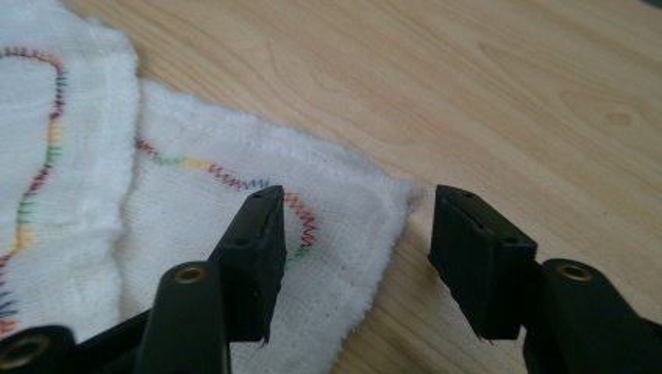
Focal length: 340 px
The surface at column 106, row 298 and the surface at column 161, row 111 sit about 7.1 centimeters from each other.
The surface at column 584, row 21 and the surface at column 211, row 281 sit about 19.4 centimeters from each other.
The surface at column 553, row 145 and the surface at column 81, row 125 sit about 18.0 centimeters from each other.
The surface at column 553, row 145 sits 13.0 centimeters from the camera.
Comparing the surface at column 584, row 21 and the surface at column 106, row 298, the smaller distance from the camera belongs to the surface at column 106, row 298.
